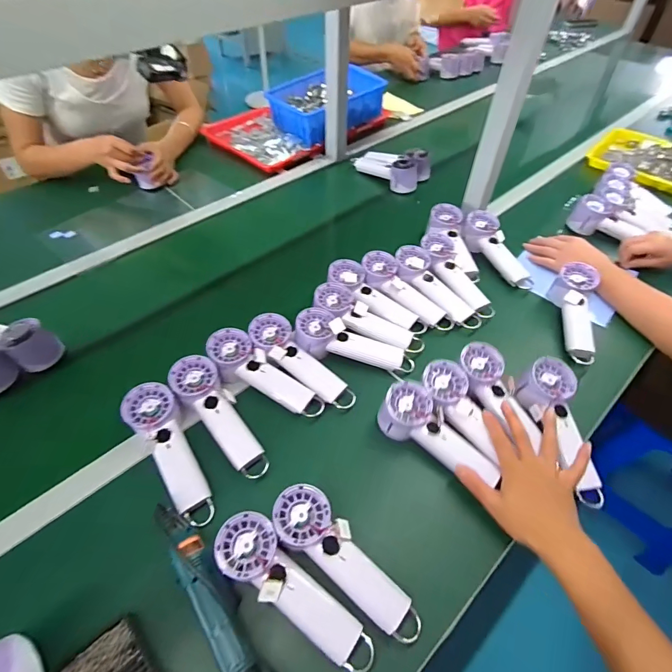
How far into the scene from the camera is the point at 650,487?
1107mm

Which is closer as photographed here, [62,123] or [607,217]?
[607,217]

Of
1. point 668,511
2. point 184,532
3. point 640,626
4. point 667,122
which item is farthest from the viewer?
point 667,122

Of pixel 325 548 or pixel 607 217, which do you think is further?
pixel 607 217

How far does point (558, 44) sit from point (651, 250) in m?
1.438

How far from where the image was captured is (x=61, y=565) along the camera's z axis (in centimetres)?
46.2

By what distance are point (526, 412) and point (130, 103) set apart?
1171mm

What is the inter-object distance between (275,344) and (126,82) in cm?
85.8

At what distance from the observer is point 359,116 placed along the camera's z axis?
3.637ft

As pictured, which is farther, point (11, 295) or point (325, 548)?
point (11, 295)

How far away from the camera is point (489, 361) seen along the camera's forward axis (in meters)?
0.583

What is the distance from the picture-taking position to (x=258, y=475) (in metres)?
0.520

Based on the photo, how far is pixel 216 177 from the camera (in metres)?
1.126

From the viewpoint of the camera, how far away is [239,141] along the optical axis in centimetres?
107.6

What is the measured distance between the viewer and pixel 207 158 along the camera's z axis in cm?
112.4

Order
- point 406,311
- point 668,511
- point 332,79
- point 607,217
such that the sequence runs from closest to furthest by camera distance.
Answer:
point 406,311 < point 607,217 < point 332,79 < point 668,511

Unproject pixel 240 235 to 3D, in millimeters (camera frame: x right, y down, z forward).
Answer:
(-222, -235, 918)

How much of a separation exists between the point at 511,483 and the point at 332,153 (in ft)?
3.015

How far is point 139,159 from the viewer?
91.9 cm

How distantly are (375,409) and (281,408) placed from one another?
13.9cm

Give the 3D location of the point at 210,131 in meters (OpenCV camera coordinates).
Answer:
(-0.368, -0.600, 1.158)

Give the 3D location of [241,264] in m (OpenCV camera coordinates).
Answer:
(-0.218, -0.167, 0.912)

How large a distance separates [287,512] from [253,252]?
0.644 m
